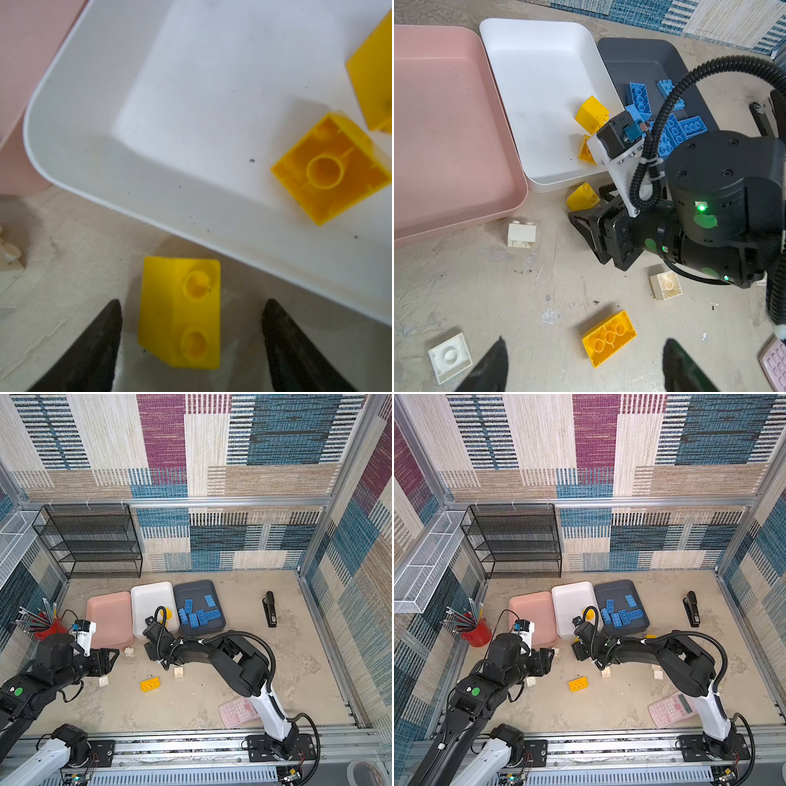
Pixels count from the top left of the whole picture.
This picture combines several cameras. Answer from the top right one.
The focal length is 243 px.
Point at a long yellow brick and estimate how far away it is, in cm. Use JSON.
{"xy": [608, 337], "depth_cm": 29.1}
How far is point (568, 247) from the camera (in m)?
0.33
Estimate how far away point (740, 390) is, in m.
0.34
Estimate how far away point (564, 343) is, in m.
0.29
